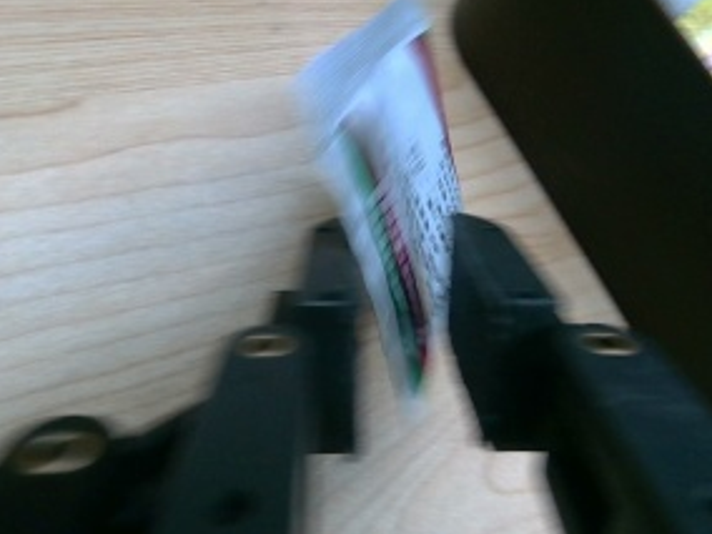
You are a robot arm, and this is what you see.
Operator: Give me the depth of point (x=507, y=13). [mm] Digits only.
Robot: 179
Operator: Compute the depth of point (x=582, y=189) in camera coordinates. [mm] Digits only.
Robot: 176
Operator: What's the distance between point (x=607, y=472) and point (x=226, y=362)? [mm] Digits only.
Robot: 48
